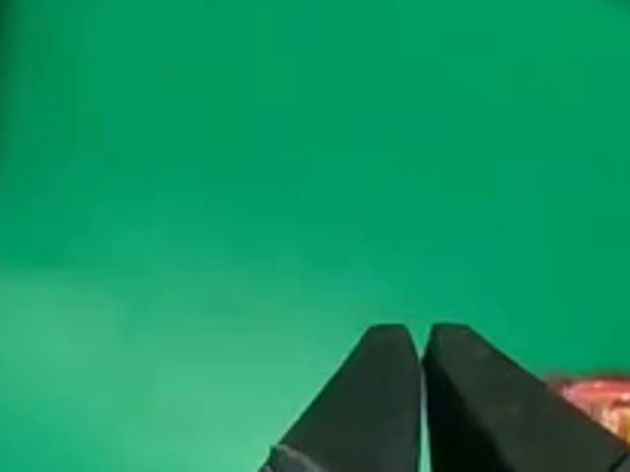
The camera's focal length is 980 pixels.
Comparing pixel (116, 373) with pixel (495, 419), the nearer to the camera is pixel (495, 419).
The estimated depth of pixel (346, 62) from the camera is 36.0 cm.
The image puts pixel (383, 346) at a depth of 9.8 cm.
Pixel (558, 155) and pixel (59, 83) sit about 20.1 cm from each other.
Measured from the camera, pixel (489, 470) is 8.0 cm away.
